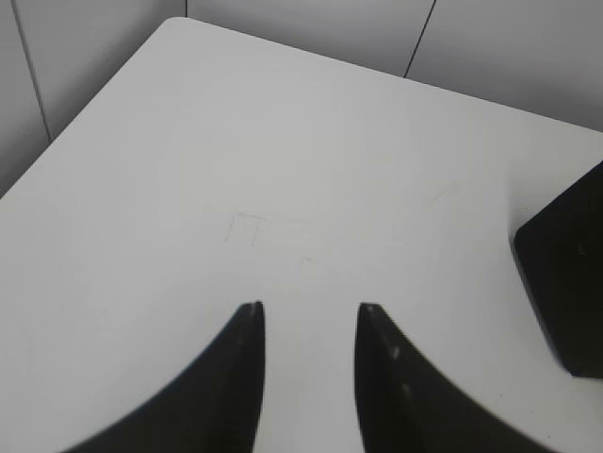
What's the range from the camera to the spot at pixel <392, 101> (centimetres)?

approx. 67.9 centimetres

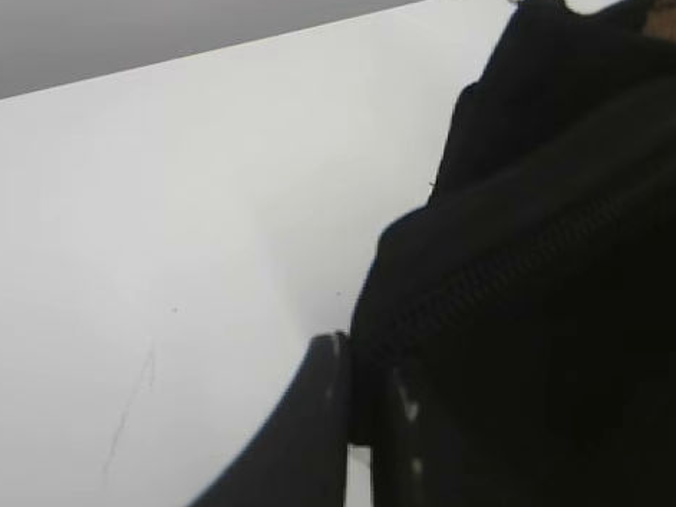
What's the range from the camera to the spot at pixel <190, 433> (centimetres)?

approx. 27.9 centimetres

